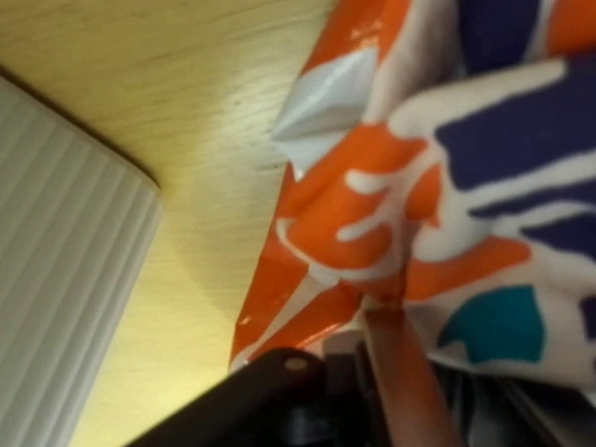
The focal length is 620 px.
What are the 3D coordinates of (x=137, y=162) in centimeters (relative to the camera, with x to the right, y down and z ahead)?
(-5.5, -2.1, 21.2)

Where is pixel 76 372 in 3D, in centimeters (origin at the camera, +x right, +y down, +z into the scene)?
(-6.0, 4.1, 16.6)

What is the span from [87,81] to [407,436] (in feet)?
0.48

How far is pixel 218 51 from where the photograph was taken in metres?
0.17

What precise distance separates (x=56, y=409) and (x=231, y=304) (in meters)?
0.12

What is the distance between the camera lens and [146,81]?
7.23 inches

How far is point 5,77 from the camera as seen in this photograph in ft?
0.64

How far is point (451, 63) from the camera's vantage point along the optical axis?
11.6cm

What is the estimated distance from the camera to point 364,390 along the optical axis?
11.5 centimetres

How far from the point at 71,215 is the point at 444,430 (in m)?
0.13

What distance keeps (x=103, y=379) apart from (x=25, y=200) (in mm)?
215

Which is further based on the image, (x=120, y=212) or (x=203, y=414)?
(x=120, y=212)

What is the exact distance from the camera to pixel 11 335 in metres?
0.16

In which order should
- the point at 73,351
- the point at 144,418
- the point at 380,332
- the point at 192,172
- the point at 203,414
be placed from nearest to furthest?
the point at 203,414, the point at 380,332, the point at 73,351, the point at 192,172, the point at 144,418

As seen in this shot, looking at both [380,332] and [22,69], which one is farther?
[22,69]

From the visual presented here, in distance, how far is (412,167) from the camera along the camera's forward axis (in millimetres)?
119

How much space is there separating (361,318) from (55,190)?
4.00 inches

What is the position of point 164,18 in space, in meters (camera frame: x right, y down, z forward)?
(-0.036, -0.055, 0.166)

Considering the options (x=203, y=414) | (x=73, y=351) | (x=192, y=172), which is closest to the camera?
(x=203, y=414)

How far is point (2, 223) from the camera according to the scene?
0.560 feet

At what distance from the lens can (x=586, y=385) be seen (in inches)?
4.02

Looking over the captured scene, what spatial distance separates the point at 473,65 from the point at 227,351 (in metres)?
0.22

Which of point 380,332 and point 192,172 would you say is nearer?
point 380,332
